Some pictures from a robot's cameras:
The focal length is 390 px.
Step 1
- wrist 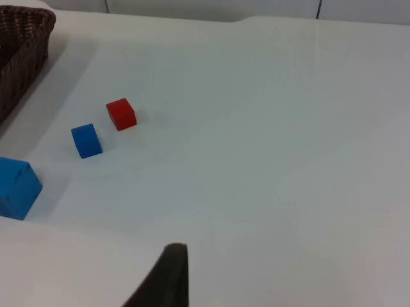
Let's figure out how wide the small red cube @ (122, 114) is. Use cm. 3.2 cm.
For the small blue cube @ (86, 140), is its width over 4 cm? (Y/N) N.
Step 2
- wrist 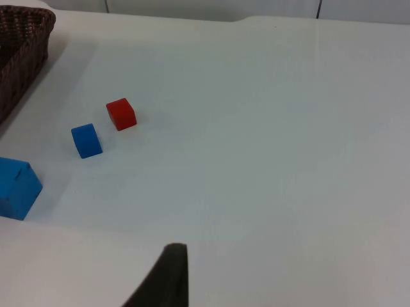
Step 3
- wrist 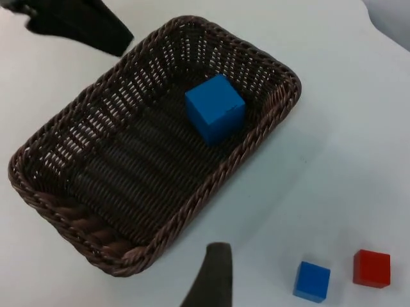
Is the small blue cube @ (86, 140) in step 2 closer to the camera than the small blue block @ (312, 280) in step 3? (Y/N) N.
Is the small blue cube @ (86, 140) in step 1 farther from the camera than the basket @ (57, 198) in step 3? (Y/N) Y.
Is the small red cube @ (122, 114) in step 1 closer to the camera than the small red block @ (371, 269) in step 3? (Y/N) N.
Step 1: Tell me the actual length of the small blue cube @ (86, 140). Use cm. 4.2 cm.
